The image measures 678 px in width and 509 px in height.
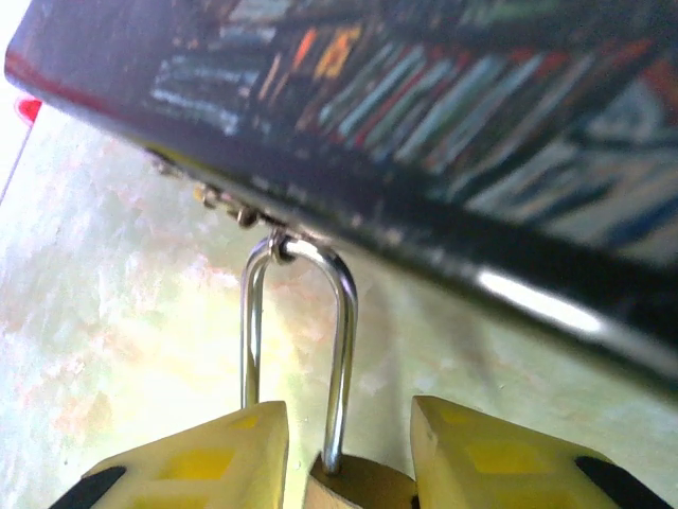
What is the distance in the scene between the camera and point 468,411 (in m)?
0.080

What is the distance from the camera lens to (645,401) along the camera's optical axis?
8.3 centimetres

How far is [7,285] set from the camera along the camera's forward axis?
33.6cm

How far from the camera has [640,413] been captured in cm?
8.3

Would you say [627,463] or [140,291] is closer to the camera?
[627,463]

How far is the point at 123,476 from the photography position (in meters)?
0.061

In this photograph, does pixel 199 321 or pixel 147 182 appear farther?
pixel 147 182

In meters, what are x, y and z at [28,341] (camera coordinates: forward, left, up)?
(0.281, 0.216, -0.060)

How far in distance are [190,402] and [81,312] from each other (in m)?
0.126

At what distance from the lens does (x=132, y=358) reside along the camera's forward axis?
0.651 ft

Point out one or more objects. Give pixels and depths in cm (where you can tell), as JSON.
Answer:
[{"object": "padlock", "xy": [360, 490], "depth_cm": 9.3}, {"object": "clasp", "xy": [278, 246]}]

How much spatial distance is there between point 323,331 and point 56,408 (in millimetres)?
192

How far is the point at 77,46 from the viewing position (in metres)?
0.088

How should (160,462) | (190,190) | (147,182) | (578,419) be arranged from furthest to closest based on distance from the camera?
(147,182) > (190,190) > (578,419) > (160,462)

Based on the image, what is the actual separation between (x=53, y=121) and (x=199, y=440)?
1.407 ft

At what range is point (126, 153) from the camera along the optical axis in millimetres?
267

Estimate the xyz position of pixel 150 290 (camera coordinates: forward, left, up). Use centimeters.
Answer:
(20.5, 9.5, -1.7)

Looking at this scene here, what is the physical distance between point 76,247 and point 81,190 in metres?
0.050
